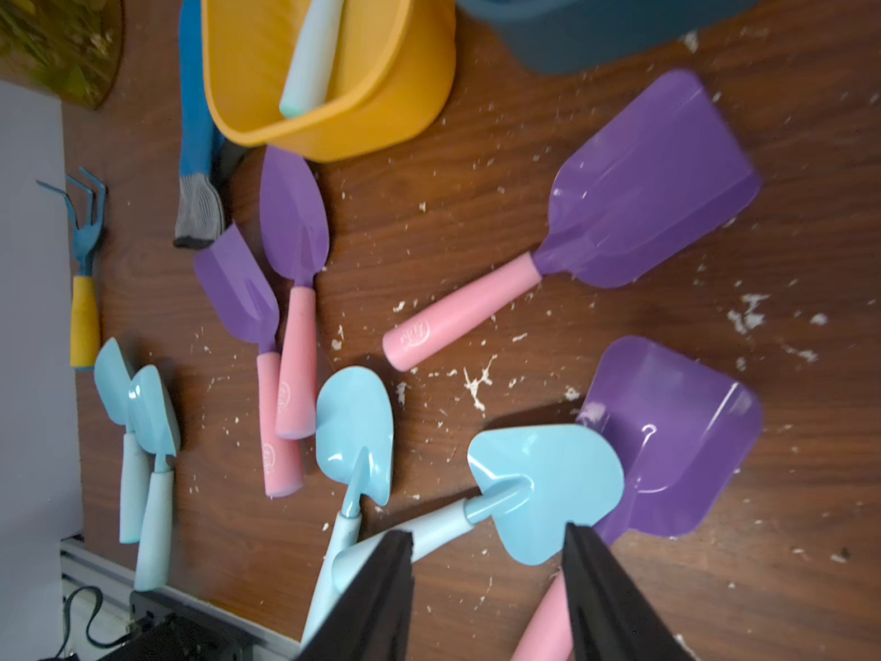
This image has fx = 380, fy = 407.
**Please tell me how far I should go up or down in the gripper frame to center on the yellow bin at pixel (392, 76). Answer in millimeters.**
112 mm up

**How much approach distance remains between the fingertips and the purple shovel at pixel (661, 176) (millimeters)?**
About 133 mm

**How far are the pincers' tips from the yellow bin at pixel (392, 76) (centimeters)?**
About 20.1 cm

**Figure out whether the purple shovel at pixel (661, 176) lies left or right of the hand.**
Right

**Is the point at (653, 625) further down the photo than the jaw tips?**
Yes

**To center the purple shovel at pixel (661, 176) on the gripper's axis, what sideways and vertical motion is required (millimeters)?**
90 mm right, then 71 mm up

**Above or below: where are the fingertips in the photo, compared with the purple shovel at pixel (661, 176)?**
Below

